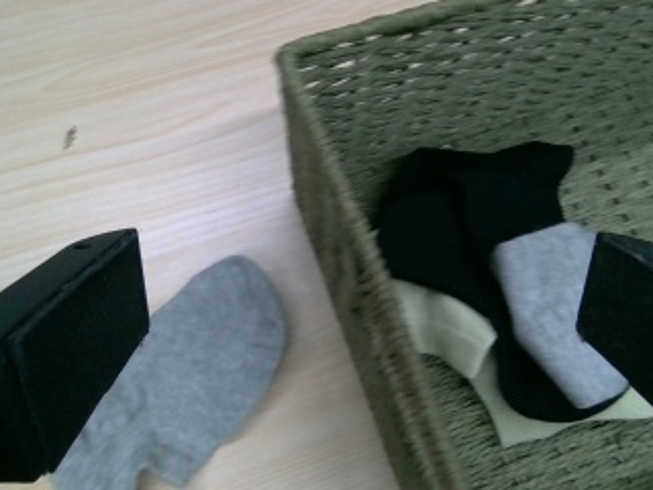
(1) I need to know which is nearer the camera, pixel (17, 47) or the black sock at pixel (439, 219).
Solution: The black sock at pixel (439, 219) is closer to the camera.
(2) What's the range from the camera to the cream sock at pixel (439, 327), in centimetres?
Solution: Roughly 21.9 cm.
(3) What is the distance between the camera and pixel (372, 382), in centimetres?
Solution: It's roughly 20.5 cm from the lens.
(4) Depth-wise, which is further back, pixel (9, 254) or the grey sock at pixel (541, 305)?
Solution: Pixel (9, 254), by depth.
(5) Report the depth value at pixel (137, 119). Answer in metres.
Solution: Somewhere near 0.283 m.
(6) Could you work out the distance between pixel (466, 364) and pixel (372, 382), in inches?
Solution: roughly 1.8 in
